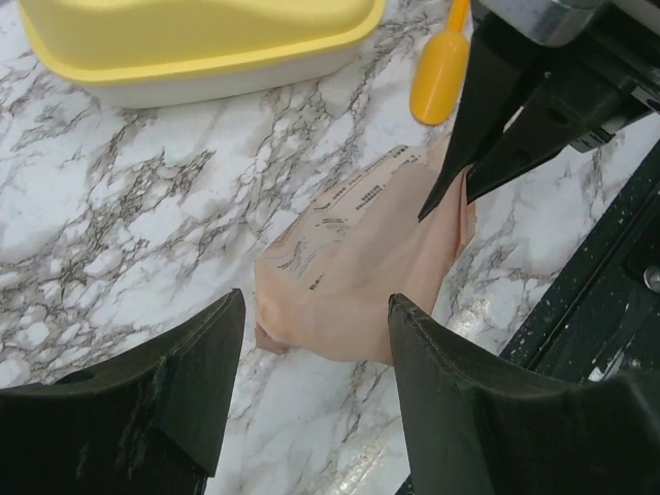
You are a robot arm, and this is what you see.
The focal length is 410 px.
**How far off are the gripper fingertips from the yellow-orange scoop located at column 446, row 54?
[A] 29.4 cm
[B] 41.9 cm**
[B]

